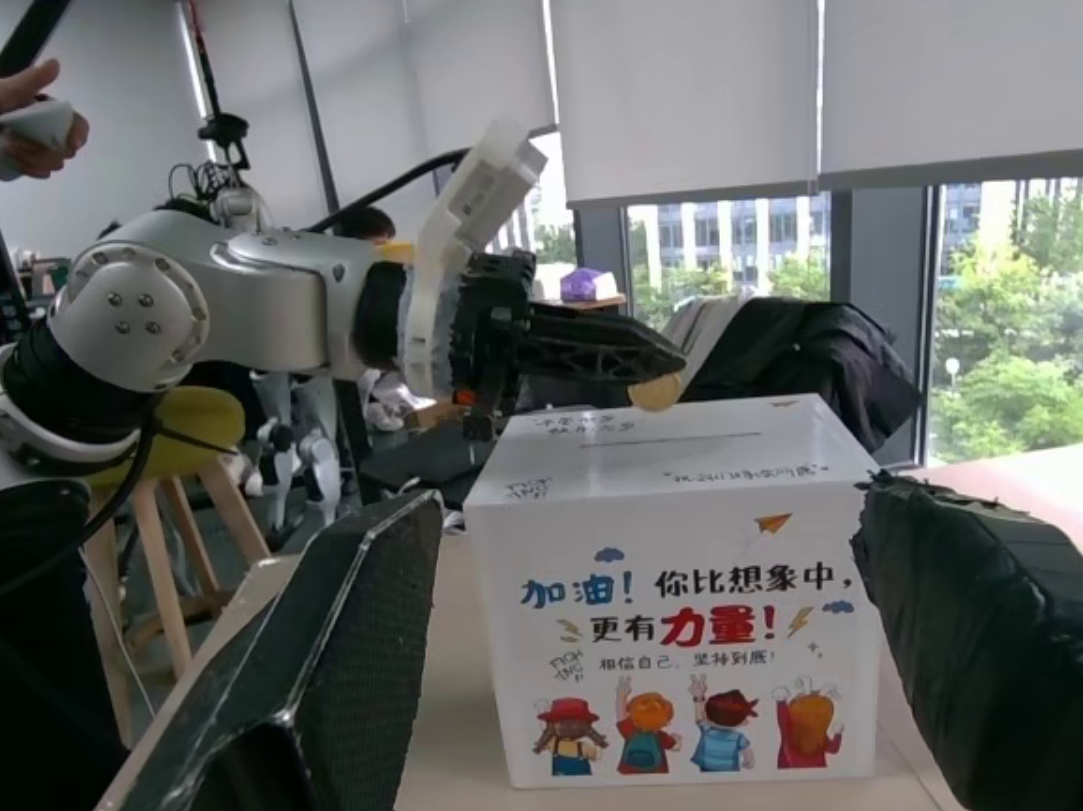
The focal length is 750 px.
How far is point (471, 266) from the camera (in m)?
0.306
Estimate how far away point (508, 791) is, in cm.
34.6
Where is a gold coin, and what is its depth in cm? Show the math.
Location: (656, 390)
Opposite edges: (632, 402), (680, 387)
Apparent span = √((680 − 632)² + (402 − 387)²) = 50 px
Real span ≈ 2.5 cm
Depth = focal length × real span ÷ apparent span = 750 × 2.5 ÷ 50 = 37.5 cm
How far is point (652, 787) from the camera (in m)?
0.330
